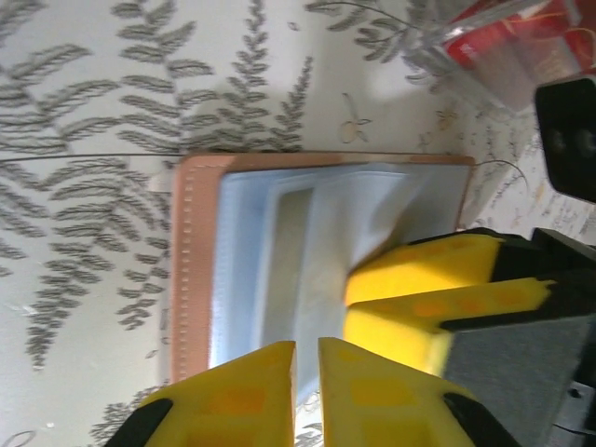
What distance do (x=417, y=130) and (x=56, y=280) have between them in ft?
0.461

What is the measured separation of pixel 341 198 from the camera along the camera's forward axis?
12.8 cm

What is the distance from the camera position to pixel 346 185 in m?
0.127

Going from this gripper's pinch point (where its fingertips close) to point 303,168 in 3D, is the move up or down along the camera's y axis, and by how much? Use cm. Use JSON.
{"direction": "up", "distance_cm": 5.2}

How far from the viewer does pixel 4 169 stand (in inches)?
2.84

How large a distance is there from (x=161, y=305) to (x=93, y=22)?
7.2 centimetres

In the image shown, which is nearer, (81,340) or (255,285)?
(81,340)

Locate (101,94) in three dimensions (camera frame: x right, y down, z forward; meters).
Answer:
(-0.044, -0.028, 0.078)

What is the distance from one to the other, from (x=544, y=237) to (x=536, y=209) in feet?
0.600

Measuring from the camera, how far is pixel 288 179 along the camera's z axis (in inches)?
4.35

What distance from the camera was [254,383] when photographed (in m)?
0.070

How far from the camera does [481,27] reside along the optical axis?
130 mm

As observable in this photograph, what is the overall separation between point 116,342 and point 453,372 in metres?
0.094

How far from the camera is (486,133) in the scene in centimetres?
19.8

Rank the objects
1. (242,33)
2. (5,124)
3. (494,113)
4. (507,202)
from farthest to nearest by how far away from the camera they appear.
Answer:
(507,202) → (494,113) → (242,33) → (5,124)

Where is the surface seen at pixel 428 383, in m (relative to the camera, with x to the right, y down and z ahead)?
(0.024, 0.029, 0.066)

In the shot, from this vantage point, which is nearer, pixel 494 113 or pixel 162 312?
pixel 162 312

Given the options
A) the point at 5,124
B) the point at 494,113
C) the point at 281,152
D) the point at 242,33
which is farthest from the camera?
the point at 494,113

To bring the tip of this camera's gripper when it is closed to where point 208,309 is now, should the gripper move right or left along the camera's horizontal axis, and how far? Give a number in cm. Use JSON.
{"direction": "left", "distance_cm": 2.9}

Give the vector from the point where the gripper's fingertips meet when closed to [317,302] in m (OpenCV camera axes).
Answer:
(0.004, -0.004, 0.046)

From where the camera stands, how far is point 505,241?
0.144 meters

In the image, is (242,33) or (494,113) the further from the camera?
(494,113)

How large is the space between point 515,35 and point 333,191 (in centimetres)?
9.4

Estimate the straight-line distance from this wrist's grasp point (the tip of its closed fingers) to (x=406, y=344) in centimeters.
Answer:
3.1

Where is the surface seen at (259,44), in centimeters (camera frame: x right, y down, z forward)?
(-1.1, -4.9, 9.8)

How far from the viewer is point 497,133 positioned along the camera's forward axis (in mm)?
207
